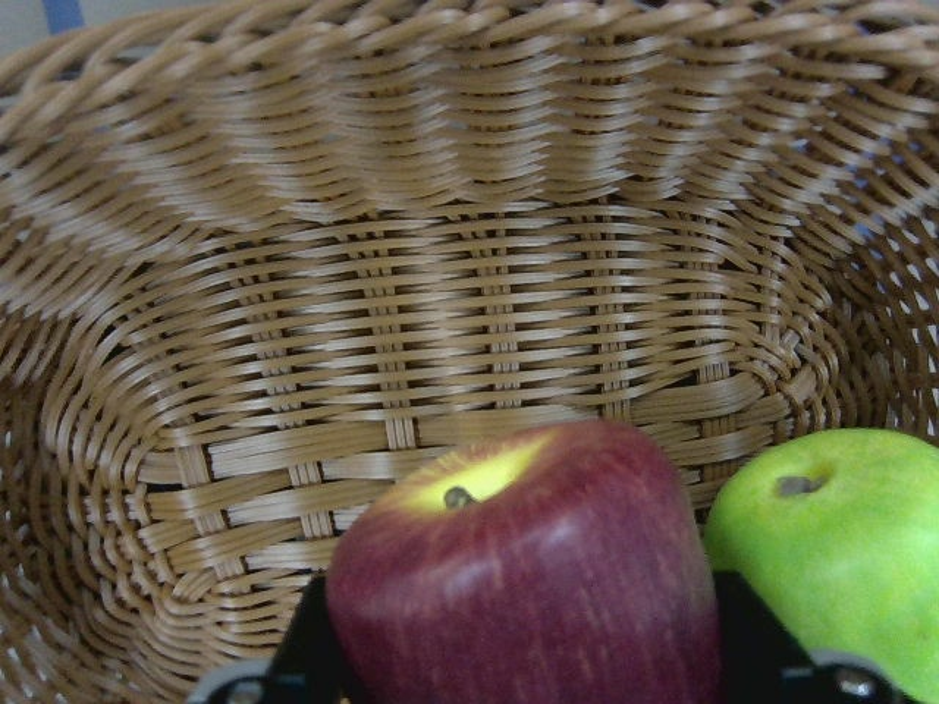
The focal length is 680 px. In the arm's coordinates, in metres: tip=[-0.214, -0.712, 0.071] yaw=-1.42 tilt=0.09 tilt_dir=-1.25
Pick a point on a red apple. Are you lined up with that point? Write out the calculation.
Red apple: at (515, 602)
Going straight down, the gripper lands at: (522, 597)
Error right in the picture: about -0.008 m
Error up in the picture: about 0.019 m
Picture right, in the arm's axes = (cos(yaw), sin(yaw)) = (cos(-1.42), sin(-1.42)) = (0.150, -0.989)
Picture up, in the arm's axes = (-sin(yaw), cos(yaw)) = (0.989, 0.150)
Move = error right * picture right + error up * picture up = -0.008 * (0.150, -0.989) + 0.019 * (0.989, 0.150) = (0.018, 0.011) m
New position = tip + move = (-0.214, -0.712) + (0.018, 0.011) = (-0.196, -0.701) m
Distance to move = sqrt(0.018^2 + 0.011^2) = 0.021 m
Lined up (within 0.02 m)? 0.021 >= 0.02, so no
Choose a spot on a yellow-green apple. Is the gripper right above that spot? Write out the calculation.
Yellow-green apple: at (837, 544)
Going straight down, the gripper lands at: (522, 597)
Error right in the picture: about 0.075 m
Error up in the picture: about 0.010 m
Picture right, in the arm's axes = (cos(yaw), sin(yaw)) = (cos(-1.42), sin(-1.42)) = (0.150, -0.989)
Picture up, in the arm's axes = (-sin(yaw), cos(yaw)) = (0.989, 0.150)
Move = error right * picture right + error up * picture up = 0.075 * (0.150, -0.989) + 0.010 * (0.989, 0.150) = (0.021, -0.073) m
New position = tip + move = (-0.214, -0.712) + (0.021, -0.073) = (-0.193, -0.785) m
Distance to move = sqrt(0.021^2 + (-0.073)^2) = 0.076 m
Lined up (within 0.02 m)? 0.076 >= 0.02, so no
